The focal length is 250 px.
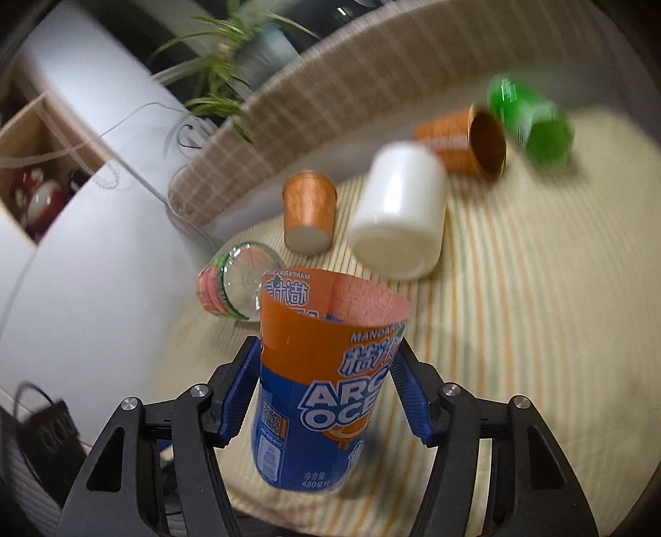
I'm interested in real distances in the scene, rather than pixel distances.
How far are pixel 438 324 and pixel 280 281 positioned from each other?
0.113 meters

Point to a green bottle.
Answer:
(533, 124)

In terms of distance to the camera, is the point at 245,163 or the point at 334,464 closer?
the point at 334,464

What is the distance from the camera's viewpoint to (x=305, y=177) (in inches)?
11.44

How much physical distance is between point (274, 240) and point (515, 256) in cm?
33.1

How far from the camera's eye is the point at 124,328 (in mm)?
404

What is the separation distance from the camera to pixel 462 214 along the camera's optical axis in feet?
0.657

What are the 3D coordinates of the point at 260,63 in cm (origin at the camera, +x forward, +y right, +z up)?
(33.9, -12.1, 39.3)

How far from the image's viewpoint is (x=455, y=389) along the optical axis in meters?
0.074

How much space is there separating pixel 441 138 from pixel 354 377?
22.0 centimetres

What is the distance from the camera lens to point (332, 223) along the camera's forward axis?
285mm

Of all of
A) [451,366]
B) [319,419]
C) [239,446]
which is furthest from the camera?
[239,446]

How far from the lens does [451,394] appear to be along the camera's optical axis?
7.1 cm

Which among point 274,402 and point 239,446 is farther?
point 239,446

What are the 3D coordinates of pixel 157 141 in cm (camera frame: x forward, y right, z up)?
(51.3, -46.2, 36.5)

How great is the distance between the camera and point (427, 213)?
15.8cm

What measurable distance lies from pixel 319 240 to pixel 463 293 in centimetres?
16.1

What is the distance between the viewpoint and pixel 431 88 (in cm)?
24.4
